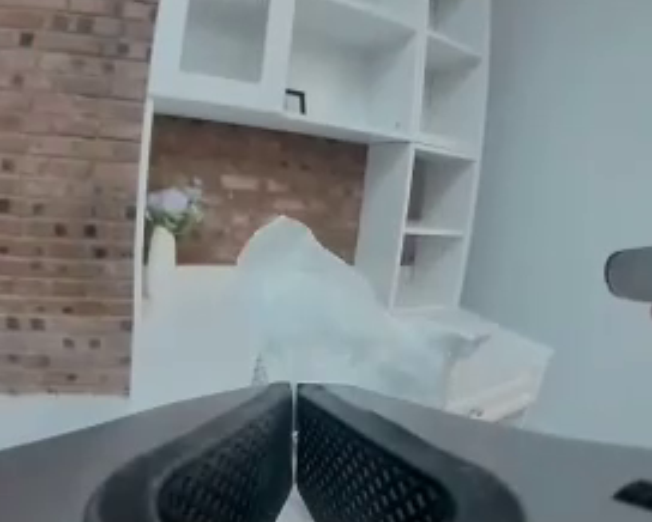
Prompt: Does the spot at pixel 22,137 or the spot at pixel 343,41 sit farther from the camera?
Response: the spot at pixel 343,41

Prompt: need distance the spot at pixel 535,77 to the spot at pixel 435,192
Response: 59.8 centimetres

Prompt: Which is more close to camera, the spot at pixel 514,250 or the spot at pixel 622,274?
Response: the spot at pixel 622,274

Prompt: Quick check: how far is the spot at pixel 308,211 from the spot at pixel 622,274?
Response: 106.0 centimetres

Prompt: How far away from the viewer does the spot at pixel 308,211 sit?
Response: 118.9 centimetres

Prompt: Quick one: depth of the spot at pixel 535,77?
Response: 115.9 centimetres

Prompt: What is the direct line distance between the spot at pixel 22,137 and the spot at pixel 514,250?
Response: 165.3 centimetres

